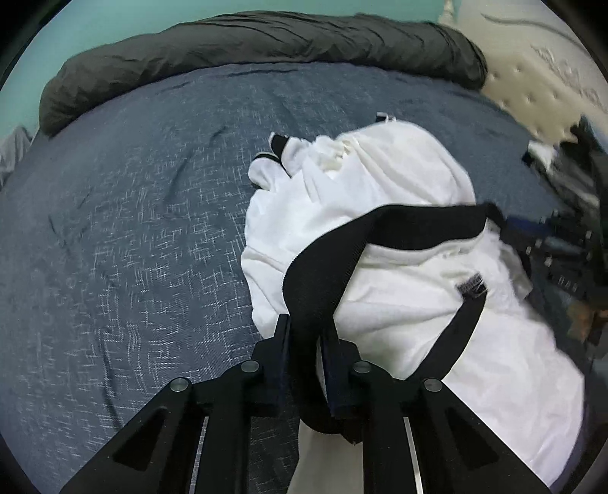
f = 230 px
50 millimeters — is the surface at (315,341) closer than that to the camera? True or false?

False.

Could you figure out which of the surface at (360,176) and the surface at (446,141) is farther away?

The surface at (446,141) is further away.

What's farther from the viewpoint: the surface at (431,327) or the surface at (202,325)?

the surface at (202,325)

How far does the camera sit from the surface at (121,331)?

I'd estimate 137 millimeters.

How far into the scene is the surface at (397,236), counting from the camera?

Estimated at 135 millimeters.

If you stretched a string from the surface at (360,176) straight to the surface at (431,327), how long would it be?

Estimated: 133 millimeters.

